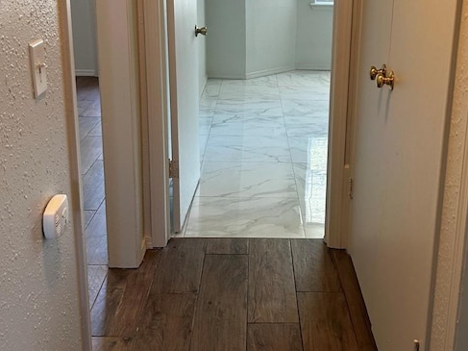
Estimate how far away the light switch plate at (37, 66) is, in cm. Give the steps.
Opposite edges: (35, 40), (41, 97)
True size ~ 12.3 cm
Size in pixels = sqrt((41 - 35)**2 + (97 - 40)**2) = 57 px
Focal length ~ 570 px
Depth = focal length * true size / size in pixels = 570 * 12.3 / 57 = 123.0 cm
